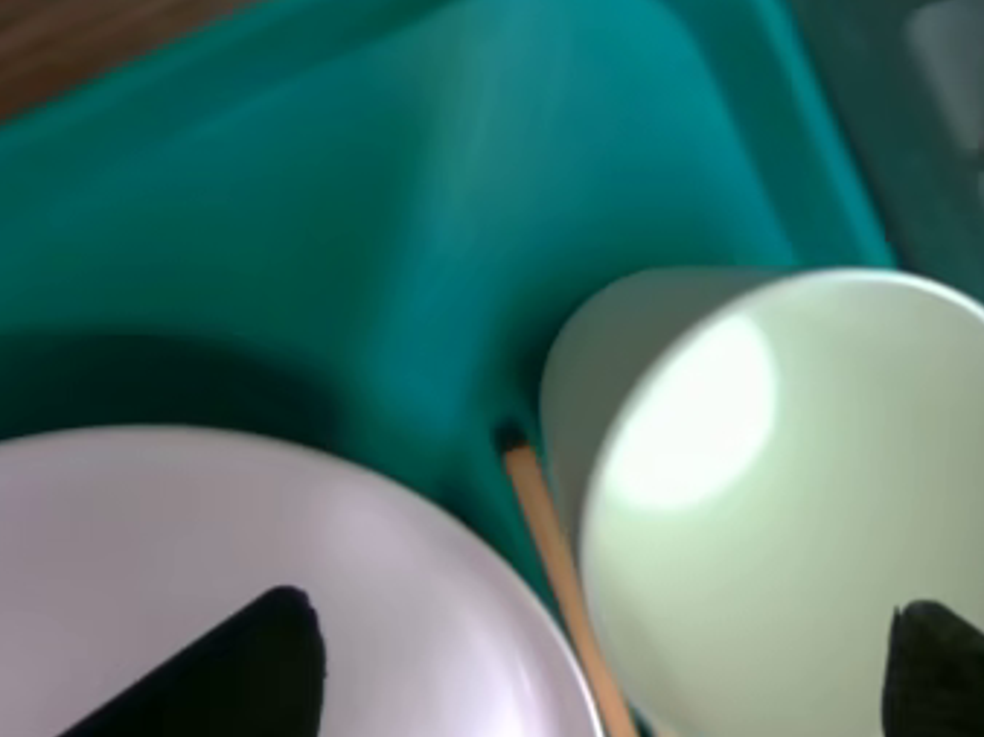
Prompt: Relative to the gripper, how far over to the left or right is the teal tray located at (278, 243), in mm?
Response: 66 mm left

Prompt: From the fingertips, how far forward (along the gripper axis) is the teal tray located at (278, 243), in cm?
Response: approx. 10.6 cm

